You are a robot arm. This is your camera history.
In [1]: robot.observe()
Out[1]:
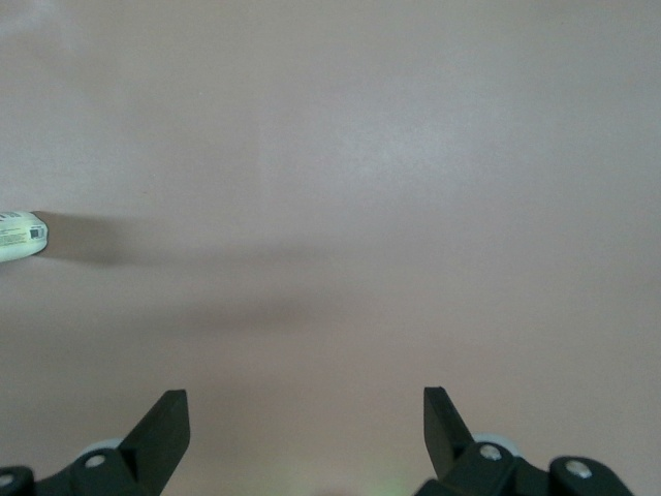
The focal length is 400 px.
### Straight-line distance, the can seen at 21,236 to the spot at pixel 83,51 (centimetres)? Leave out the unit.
30

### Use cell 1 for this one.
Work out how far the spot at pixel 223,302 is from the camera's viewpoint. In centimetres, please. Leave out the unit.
67

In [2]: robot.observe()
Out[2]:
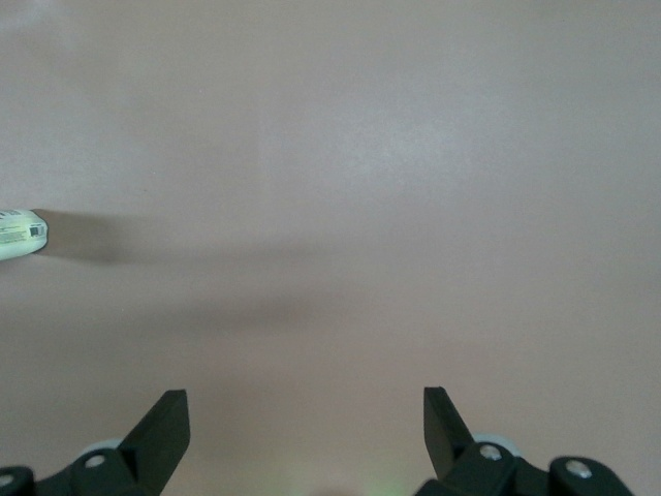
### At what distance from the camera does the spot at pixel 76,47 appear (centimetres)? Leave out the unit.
61

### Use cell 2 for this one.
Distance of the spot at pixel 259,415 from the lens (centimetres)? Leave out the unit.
70

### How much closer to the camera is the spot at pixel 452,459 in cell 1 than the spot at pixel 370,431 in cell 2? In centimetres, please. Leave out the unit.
58

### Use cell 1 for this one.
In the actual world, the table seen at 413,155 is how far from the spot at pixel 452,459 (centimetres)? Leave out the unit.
56

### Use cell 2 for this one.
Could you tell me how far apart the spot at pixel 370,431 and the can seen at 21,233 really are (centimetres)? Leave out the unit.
64

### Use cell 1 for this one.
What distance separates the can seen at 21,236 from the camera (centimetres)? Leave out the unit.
59

